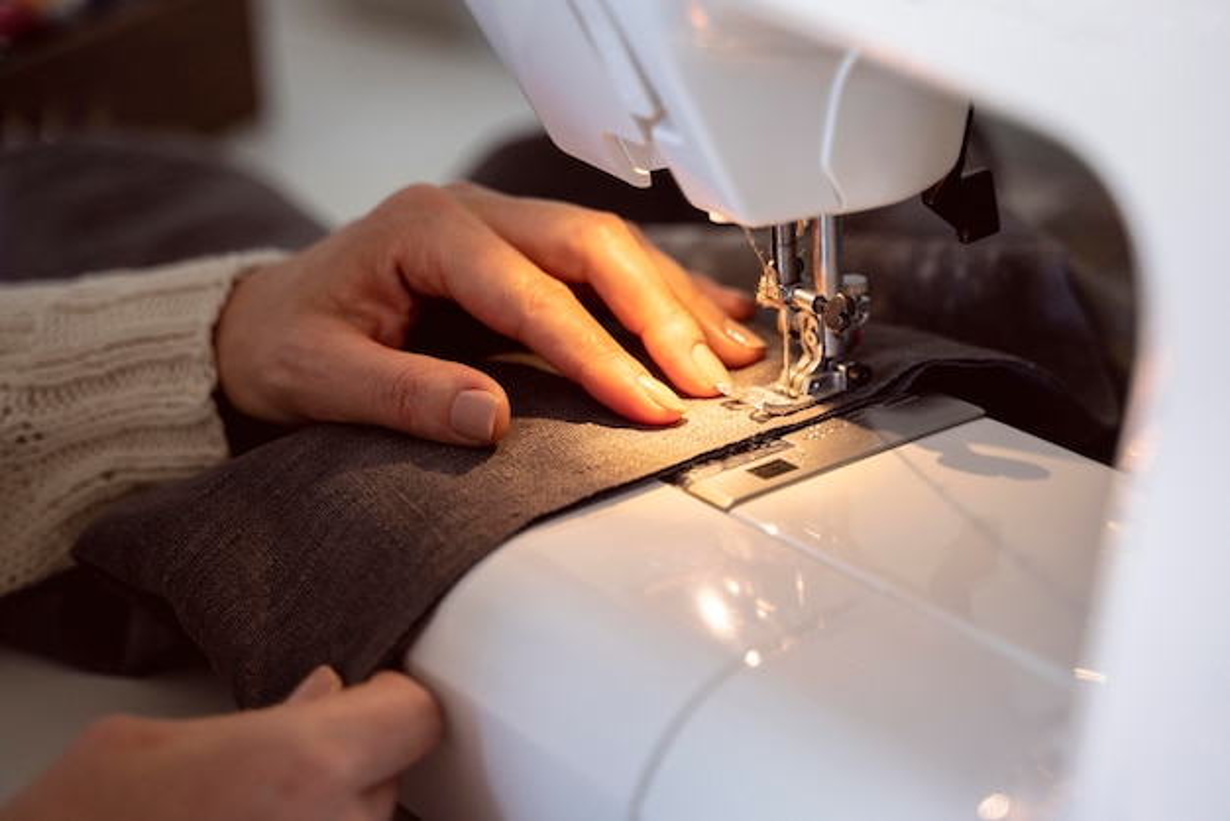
wondering how long the presser foot is
Report lengths in centimeters. Round it.
4
how long is the metal presser foot holder
Report lengths in centimeters. Round it.
5
Work out how far the presser foot is from the camera's viewpoint. Report lengths in centimeters. Round it.
59
